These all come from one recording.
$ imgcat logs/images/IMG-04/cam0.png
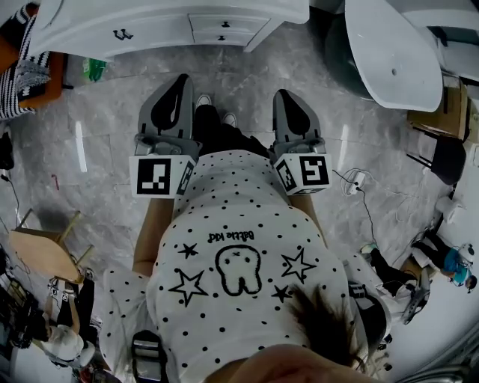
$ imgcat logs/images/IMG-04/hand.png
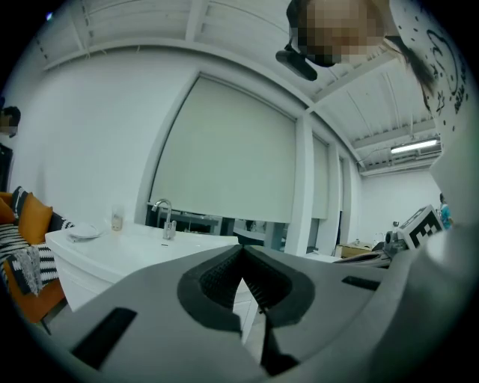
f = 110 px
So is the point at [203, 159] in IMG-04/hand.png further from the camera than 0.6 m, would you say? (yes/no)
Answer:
yes
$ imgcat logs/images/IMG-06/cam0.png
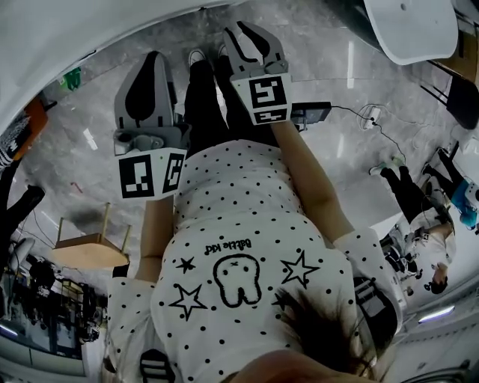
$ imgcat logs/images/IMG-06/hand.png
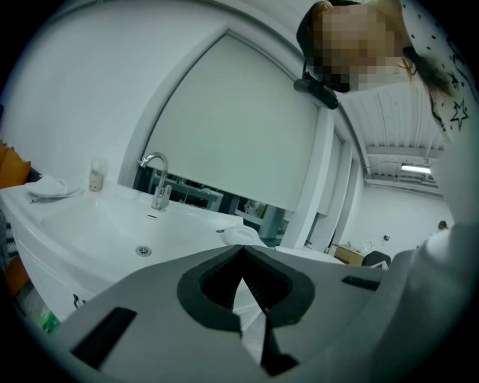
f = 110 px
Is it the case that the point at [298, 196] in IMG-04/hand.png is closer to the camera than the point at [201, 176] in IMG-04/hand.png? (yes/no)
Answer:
no
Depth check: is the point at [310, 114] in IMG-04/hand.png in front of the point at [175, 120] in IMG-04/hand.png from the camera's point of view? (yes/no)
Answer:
no
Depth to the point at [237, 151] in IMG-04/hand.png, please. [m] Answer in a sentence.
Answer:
Looking through the camera, the point at [237, 151] in IMG-04/hand.png is about 1.099 m away.
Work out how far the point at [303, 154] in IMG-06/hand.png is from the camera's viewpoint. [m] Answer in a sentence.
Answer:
The distance from the camera to the point at [303, 154] in IMG-06/hand.png is 1.136 m.
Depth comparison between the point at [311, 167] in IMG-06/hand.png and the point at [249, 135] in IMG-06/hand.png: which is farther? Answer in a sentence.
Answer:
Of the point at [311, 167] in IMG-06/hand.png and the point at [249, 135] in IMG-06/hand.png, the camera is farther from the point at [311, 167] in IMG-06/hand.png.
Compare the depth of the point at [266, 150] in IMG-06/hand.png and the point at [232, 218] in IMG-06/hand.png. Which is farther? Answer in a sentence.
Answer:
Comparing the point at [266, 150] in IMG-06/hand.png with the point at [232, 218] in IMG-06/hand.png, the object at greater depth is the point at [266, 150] in IMG-06/hand.png.
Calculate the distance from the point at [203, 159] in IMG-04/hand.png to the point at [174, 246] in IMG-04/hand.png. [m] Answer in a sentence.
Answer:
In the real scene, the point at [203, 159] in IMG-04/hand.png and the point at [174, 246] in IMG-04/hand.png are separated by 0.734 m, point to point.
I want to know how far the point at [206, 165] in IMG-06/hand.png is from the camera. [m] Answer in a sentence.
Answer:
The depth of the point at [206, 165] in IMG-06/hand.png is 0.767 m.
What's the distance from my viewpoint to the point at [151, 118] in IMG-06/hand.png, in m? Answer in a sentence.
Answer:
The camera sees the point at [151, 118] in IMG-06/hand.png at a depth of 0.524 m.
